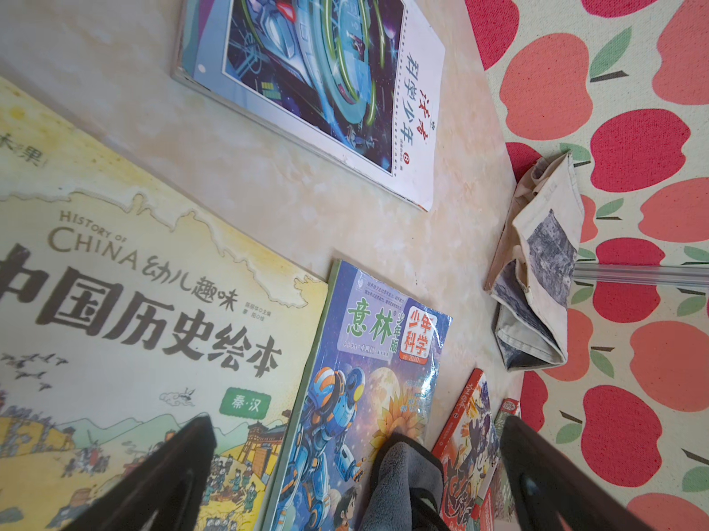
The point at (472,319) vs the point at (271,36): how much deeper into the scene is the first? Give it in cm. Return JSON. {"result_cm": 28.6}
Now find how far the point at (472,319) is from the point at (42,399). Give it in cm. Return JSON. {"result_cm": 46.8}
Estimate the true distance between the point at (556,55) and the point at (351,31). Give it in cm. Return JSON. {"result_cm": 40.4}
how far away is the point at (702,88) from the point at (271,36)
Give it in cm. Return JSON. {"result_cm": 61.8}
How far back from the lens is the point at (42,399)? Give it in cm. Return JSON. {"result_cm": 12.0}
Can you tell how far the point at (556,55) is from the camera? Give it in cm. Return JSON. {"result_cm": 45.1}
